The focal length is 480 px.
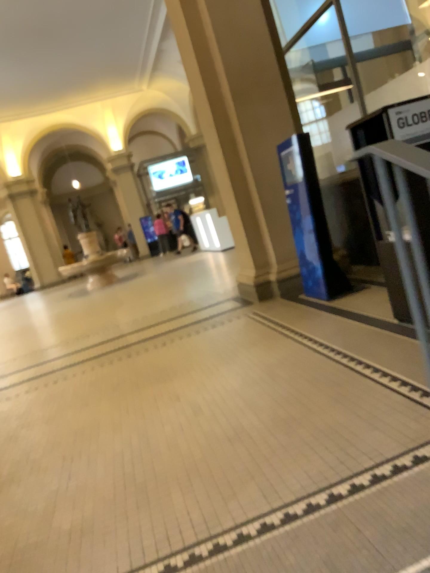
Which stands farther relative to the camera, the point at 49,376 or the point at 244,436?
the point at 49,376

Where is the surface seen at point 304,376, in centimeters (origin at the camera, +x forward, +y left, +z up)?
(263, -48, -50)

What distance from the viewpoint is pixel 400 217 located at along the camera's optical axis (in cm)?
76

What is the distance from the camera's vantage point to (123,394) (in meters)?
3.25

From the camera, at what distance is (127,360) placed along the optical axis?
4.19 meters

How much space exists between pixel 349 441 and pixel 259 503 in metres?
0.45

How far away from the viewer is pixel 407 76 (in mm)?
3812

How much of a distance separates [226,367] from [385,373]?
3.64 ft

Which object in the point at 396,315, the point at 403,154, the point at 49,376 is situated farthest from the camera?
the point at 49,376

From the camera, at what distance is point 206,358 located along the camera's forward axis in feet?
11.5

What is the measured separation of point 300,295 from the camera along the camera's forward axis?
454cm

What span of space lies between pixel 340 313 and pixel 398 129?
1.47 m

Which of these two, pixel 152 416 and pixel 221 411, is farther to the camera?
pixel 152 416

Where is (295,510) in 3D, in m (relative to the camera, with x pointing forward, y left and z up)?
(1.55, -0.26, -0.72)

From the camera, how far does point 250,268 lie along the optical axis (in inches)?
196

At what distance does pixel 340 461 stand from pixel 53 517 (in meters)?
1.16

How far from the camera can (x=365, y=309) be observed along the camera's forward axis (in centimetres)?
358

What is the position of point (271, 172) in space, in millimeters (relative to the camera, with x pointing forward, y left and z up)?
(4598, -525, 1071)

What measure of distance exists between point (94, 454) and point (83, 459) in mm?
57

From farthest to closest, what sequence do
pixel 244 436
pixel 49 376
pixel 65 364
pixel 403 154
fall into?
pixel 65 364 > pixel 49 376 > pixel 244 436 > pixel 403 154

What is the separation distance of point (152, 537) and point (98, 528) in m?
0.27

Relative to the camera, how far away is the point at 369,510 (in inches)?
57.0

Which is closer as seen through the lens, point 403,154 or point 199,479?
point 403,154
